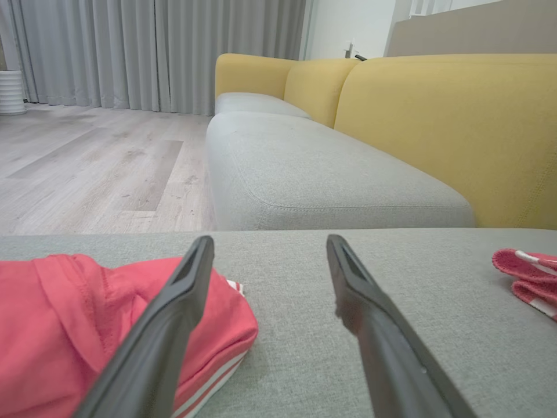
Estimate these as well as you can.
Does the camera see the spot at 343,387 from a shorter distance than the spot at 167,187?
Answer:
Yes
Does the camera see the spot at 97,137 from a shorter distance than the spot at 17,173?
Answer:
No
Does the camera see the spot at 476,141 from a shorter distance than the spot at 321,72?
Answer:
Yes
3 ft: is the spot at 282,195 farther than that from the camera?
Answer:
No
